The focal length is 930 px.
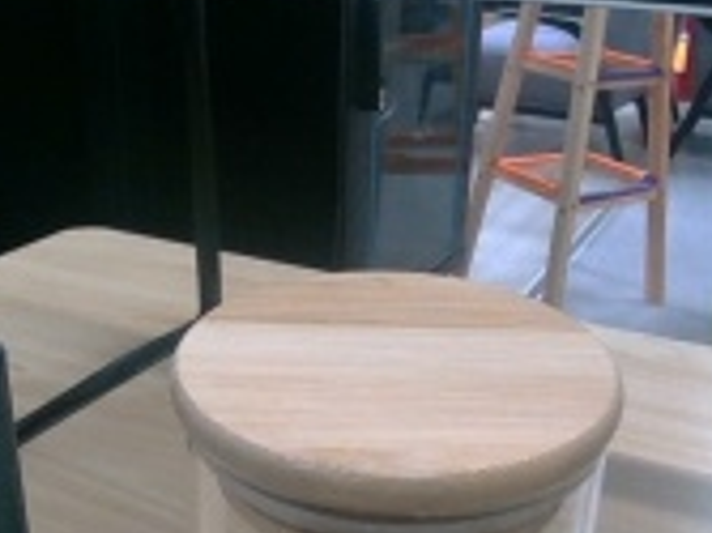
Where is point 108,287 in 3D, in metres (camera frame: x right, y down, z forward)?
(-0.141, 0.013, 0.537)

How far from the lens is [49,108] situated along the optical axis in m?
1.540

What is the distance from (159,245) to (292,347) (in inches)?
19.37

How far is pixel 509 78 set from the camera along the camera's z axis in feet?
6.658

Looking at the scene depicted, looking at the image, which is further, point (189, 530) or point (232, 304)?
point (189, 530)

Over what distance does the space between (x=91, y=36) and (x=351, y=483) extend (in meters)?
1.481

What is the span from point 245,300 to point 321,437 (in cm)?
4.1

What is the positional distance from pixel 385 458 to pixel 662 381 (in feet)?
1.174

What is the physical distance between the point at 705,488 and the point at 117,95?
129.0cm

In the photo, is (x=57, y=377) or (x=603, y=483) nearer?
(x=603, y=483)

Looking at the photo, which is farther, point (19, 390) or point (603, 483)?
point (19, 390)

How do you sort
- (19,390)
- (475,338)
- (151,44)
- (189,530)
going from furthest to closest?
(151,44), (19,390), (189,530), (475,338)

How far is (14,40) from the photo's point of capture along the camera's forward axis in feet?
4.733

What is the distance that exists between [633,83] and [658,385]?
1593mm

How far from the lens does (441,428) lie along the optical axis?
0.114m

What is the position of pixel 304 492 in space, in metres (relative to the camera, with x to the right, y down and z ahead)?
(-0.006, 0.027, 0.108)

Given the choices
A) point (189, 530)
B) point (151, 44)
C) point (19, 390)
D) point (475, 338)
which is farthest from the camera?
point (151, 44)

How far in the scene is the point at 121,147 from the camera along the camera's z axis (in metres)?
1.519

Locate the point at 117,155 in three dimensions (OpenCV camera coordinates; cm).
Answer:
(-38.3, -17.7, 152.8)

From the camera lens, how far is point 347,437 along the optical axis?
0.111 m

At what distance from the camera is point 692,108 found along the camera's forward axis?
10.711 feet

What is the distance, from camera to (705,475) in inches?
14.19

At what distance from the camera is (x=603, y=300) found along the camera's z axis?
2.144m
